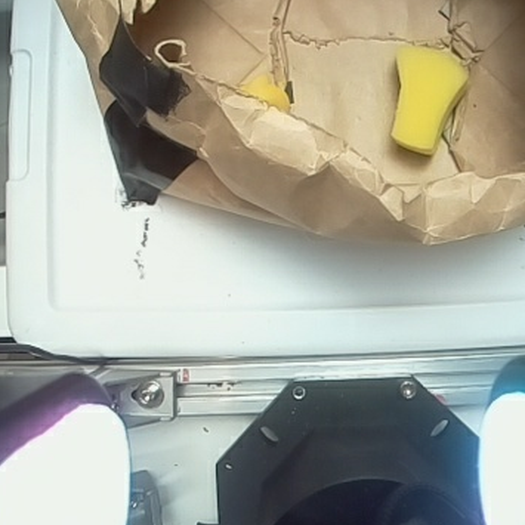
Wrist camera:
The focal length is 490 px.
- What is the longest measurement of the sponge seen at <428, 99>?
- 59 millimetres.
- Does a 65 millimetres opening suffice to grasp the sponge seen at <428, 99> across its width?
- Yes.
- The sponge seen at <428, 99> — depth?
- 269 millimetres.
